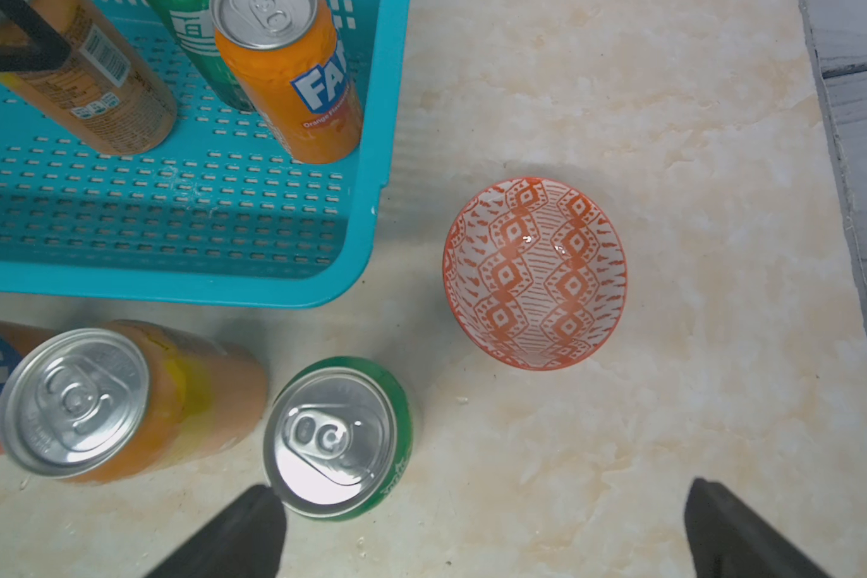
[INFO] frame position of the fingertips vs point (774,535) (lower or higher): higher
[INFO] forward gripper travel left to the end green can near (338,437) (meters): 0.062
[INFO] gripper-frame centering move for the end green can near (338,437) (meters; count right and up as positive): (-0.063, -0.056)
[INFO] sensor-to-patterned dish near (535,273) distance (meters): 0.307
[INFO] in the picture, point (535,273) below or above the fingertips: above
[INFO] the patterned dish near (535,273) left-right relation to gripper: right
